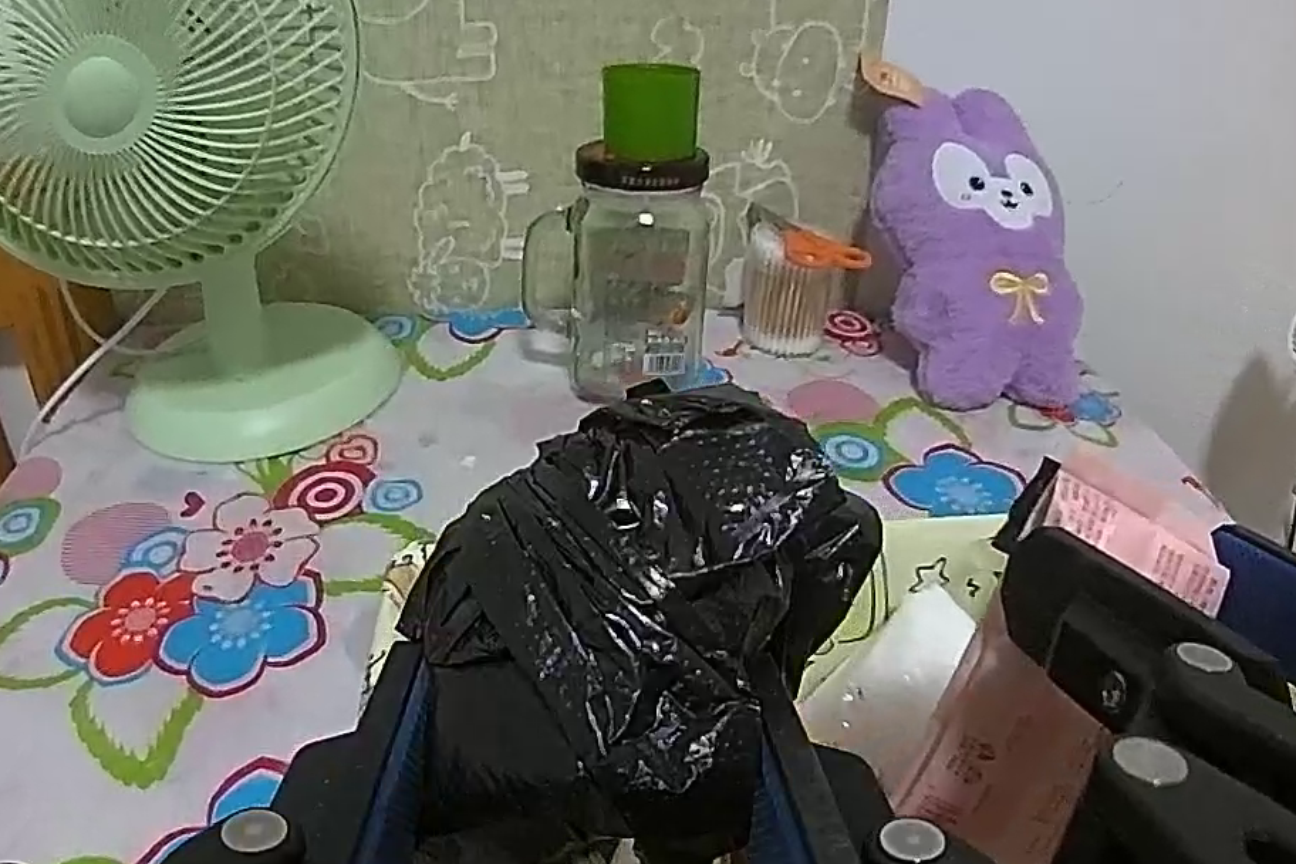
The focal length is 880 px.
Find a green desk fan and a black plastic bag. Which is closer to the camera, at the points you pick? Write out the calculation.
Green desk fan: at (135, 23), depth ≈ 29.1 cm
Black plastic bag: at (601, 614), depth ≈ 9.8 cm
Comparison: 9.8 < 29.1
Answer: black plastic bag
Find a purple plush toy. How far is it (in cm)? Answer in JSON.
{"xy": [964, 191], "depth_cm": 49.0}
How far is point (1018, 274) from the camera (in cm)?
47.9
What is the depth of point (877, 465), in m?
0.448
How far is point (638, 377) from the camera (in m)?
0.483
